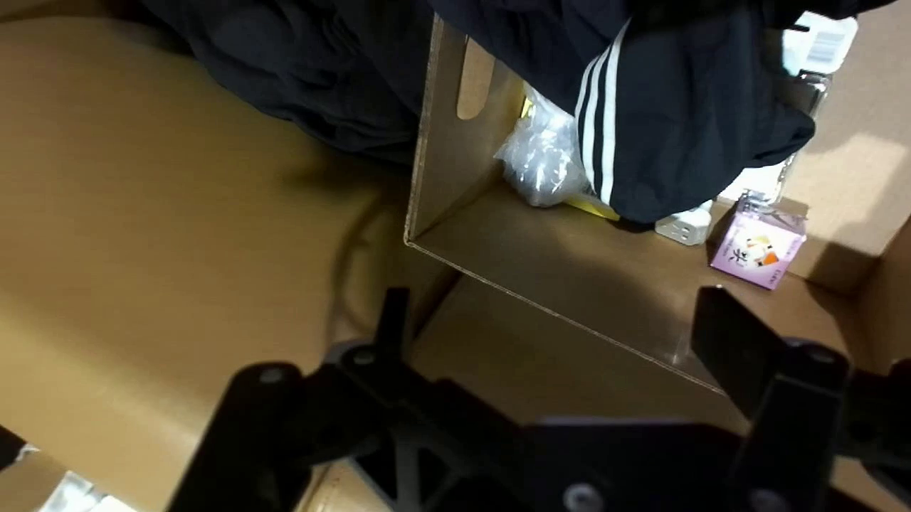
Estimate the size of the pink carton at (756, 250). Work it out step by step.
True size ≈ 7.7 cm
Edge pixels: (743, 280), (776, 207)
Apparent size = √((776 - 743)² + (280 - 207)²) = 80 px
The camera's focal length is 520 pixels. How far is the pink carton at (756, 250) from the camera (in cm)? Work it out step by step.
Depth = focal length · true size / apparent size = 520 · 7.7 / 80 = 50.0 cm
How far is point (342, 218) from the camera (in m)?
0.477
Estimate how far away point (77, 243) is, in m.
0.404
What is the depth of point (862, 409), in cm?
11.1
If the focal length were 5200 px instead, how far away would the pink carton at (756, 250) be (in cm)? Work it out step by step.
Depth = focal length · true size / apparent size = 5200 · 7.7 / 80 = 500.5 cm
